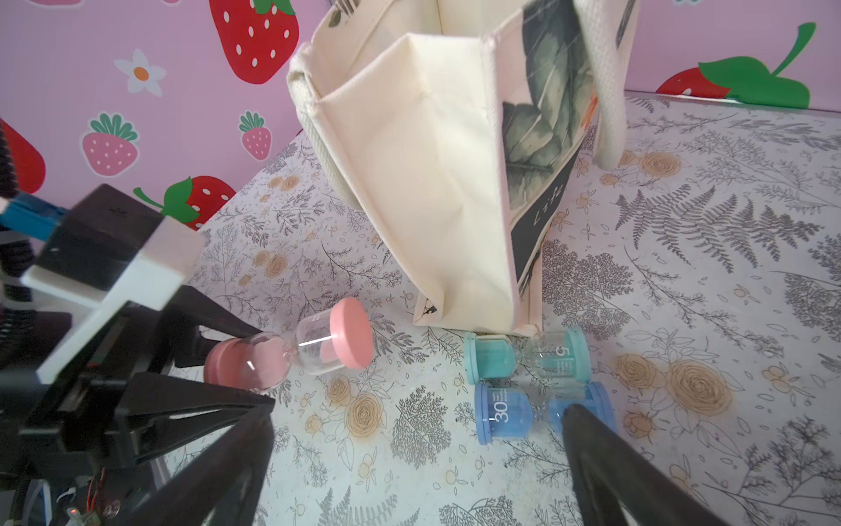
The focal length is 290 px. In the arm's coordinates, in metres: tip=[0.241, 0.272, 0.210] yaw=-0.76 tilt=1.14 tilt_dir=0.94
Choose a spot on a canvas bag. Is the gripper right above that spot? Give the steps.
Canvas bag: at (445, 99)
Where the gripper would land: (482, 473)
Gap right in the picture ≈ 0.023 m (measured in the arm's xy plane; from this camera angle, the point appears left of the landing spot)
Gap up in the picture ≈ 0.135 m
Picture right, in the arm's axes = (cos(yaw), sin(yaw)) = (cos(-0.76), sin(-0.76)) = (0.725, -0.689)
Picture up, in the arm's axes = (-sin(yaw), cos(yaw)) = (0.689, 0.725)
Move = gap right × picture right + gap up × picture up = 0.023 × (0.725, -0.689) + 0.135 × (0.689, 0.725) = (0.110, 0.082) m
New position = tip + move = (0.241, 0.272) + (0.110, 0.082) = (0.351, 0.354) m
Length of the move = √(0.110² + 0.082²) = 0.137 m
Lined up (within 0.02 m)? 0.137 ≥ 0.02, so no
